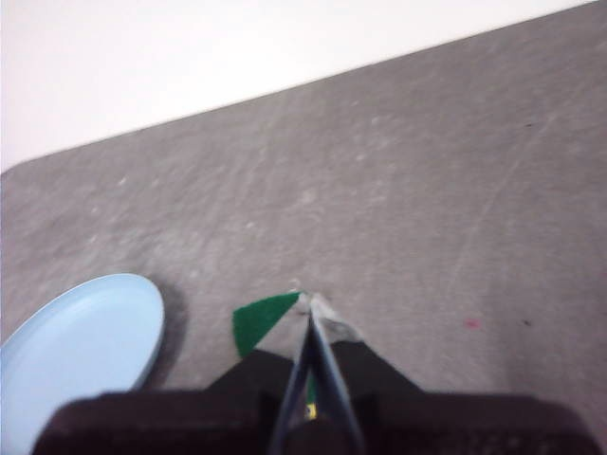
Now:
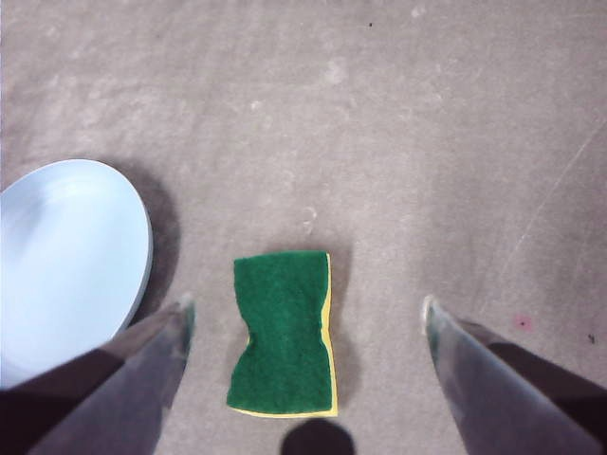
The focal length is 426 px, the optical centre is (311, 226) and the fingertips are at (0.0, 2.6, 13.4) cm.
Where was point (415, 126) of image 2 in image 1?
[368, 216]
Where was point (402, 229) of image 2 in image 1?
[367, 279]
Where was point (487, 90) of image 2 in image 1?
[414, 188]
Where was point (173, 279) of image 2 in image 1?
[180, 352]
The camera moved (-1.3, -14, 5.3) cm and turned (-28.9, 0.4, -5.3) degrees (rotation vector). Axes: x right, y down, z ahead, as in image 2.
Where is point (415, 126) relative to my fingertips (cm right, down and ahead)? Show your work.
Match in image 1: (368, 216)
Lens distortion: small
Without the rotation = (368, 216) rotated by (28.9, -0.4, 5.3) degrees = (385, -15)
Shift in y = -15 − 126 = -141 px
Pixels from centre = -15 − 226 = -241 px
Depth = (focal length × move down − pixels from centre × move ahead) / shift = (426 × (-14) − (-241) × 5.3) / (-141) = (-5964 − (-1277.3)) / (-141) = -4686.7 / (-141) = 33.2 cm
Right of the camera = (x − centre x) × depth / focal length = (415 − 311) × 33.2 / 426 = 8.1 cm
Down from the camera = (y − centre y) × depth / focal length = (126 − 226) × 33.2 / 426 = -7.8 cm
Offset = (right, down, depth) − fingertips = (8.1, -7.8, 33.2) − (0.0, 2.6, 13.4) = (8.1, -10.4, 19.8) cm
Would the fingertips close on that exact spot? no
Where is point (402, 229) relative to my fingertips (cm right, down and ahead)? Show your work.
Match in image 1: (367, 279)
Lens distortion: small
Without the rotation = (367, 279) rotated by (28.9, -0.4, 5.3) degrees = (373, 61)
Shift in y = 61 − 229 = -168 px
Pixels from centre = 61 − 226 = -165 px
Depth = (focal length × move down − pixels from centre × move ahead) / shift = (426 × (-14) − (-165) × 5.3) / (-168) = (-5964 − (-874.5)) / (-168) = -5089.5 / (-168) = 30.3 cm
Right of the camera = (x − centre x) × depth / focal length = (402 − 311) × 30.3 / 426 = 6.5 cm
Down from the camera = (y − centre y) × depth / focal length = (229 − 226) × 30.3 / 426 = 0.2 cm
Offset = (right, down, depth) − fingertips = (6.5, 0.2, 30.3) − (0.0, 2.6, 13.4) = (6.5, -2.4, 16.9) cm
Would the fingertips close on that exact spot? no
